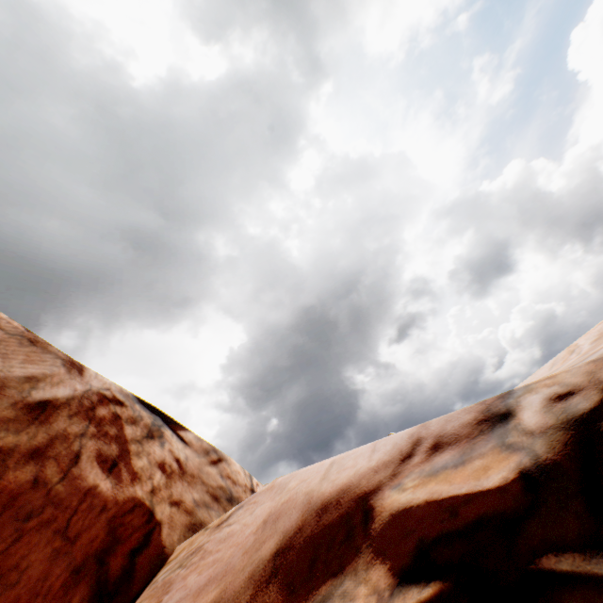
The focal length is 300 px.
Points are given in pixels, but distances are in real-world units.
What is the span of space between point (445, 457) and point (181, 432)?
6876 mm

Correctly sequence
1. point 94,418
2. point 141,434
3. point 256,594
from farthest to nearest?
point 141,434 > point 94,418 > point 256,594

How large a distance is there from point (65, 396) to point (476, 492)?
267 inches

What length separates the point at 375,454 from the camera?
4.06 metres

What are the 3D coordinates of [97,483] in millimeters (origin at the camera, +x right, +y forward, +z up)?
(-3544, 5238, -3168)

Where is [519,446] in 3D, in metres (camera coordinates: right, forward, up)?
(1.86, 2.56, -1.23)

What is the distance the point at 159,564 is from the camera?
16.6 feet

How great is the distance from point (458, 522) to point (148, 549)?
5.35m

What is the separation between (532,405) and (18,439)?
23.1ft

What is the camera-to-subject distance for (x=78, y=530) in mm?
4707

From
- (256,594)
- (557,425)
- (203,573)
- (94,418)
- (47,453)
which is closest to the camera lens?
(557,425)

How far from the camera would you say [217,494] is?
7.20 meters

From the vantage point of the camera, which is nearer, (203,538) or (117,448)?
(203,538)

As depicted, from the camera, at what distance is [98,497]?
202 inches

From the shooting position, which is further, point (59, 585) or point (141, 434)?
point (141, 434)

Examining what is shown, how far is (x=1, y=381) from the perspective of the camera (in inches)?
202

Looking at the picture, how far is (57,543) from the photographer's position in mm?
4457

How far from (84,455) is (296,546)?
4.31 meters

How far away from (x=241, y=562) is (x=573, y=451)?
3891mm

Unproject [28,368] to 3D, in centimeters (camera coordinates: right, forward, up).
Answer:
(-506, 560, -125)

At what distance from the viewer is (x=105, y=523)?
4980 mm

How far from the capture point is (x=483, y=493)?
234 cm

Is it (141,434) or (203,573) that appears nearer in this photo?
(203,573)
